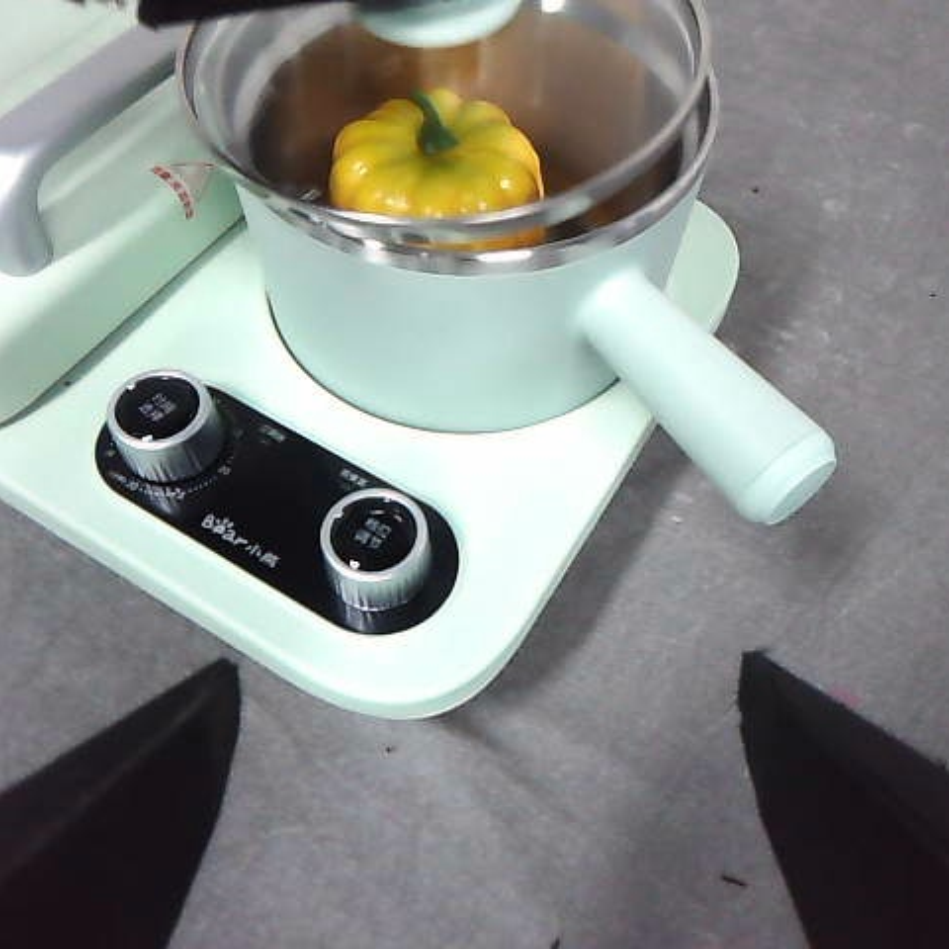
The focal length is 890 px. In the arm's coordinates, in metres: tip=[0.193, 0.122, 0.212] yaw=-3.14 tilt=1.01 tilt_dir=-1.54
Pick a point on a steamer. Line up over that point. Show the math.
Steamer: at (473, 319)
Spot straight below the gripper: (500, 936)
Offset right in the picture ~ -0.008 m
Offset up in the picture ~ 0.143 m
Picture right, in the arm's axes = (cos(yaw), sin(yaw)) = (cos(-3.14), sin(-3.14)) = (-1.000, -0.002)
Picture up, in the arm's axes = (-sin(yaw), cos(yaw)) = (0.002, -1.000)
Move = offset right * picture right + offset up * picture up = -0.008 * (-1.000, -0.002) + 0.143 * (0.002, -1.000) = (0.008, -0.143) m
Target = tip + move = (0.193, 0.122) + (0.008, -0.143) = (0.201, -0.021) m
Distance to move = sqrt(0.008**2 + (-0.143)**2) = 0.143 m
Lined up already (within 0.02 m)? 0.143 >= 0.02, so no
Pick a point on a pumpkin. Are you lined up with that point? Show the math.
Pumpkin: at (433, 163)
Spot straight below the gripper: (500, 936)
Offset right in the picture ~ -0.024 m
Offset up in the picture ~ 0.225 m
Picture right, in the arm's axes = (cos(yaw), sin(yaw)) = (cos(-3.14), sin(-3.14)) = (-1.000, -0.002)
Picture up, in the arm's axes = (-sin(yaw), cos(yaw)) = (0.002, -1.000)
Move = offset right * picture right + offset up * picture up = -0.024 * (-1.000, -0.002) + 0.225 * (0.002, -1.000) = (0.024, -0.225) m
Target = tip + move = (0.193, 0.122) + (0.024, -0.225) = (0.217, -0.103) m
Distance to move = sqrt(0.024**2 + (-0.225)**2) = 0.226 m
Lined up (within 0.02 m)? 0.226 >= 0.02, so no
